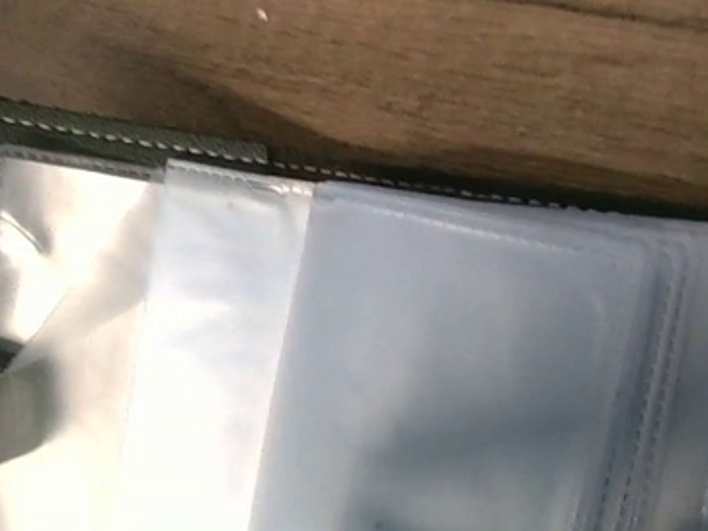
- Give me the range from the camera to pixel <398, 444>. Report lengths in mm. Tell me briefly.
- Pixel <398, 444> sits 106 millimeters from the camera.
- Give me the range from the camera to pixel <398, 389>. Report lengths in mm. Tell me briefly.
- Pixel <398, 389> sits 106 millimeters from the camera.
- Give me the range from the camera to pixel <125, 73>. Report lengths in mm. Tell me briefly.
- Pixel <125, 73> sits 170 millimeters from the camera.
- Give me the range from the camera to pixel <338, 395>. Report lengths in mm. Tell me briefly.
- Pixel <338, 395> sits 111 millimeters from the camera.
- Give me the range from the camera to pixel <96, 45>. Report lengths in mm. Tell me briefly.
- Pixel <96, 45> sits 175 millimeters from the camera.
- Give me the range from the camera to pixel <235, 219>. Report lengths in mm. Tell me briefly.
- Pixel <235, 219> sits 130 millimeters from the camera.
